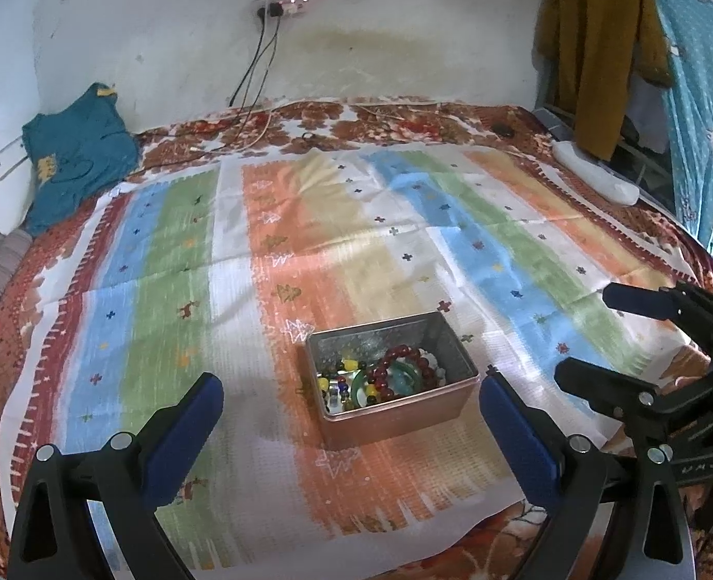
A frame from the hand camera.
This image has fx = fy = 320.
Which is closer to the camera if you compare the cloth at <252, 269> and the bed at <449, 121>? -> cloth
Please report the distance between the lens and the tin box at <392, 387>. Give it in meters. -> 0.309
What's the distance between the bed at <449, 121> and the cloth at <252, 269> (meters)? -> 0.958
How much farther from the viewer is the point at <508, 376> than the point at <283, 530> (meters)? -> 0.125
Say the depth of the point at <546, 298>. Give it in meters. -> 0.441
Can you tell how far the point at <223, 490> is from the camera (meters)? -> 0.217
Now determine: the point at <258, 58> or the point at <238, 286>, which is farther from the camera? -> point at <258, 58>
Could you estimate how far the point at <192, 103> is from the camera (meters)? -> 0.873
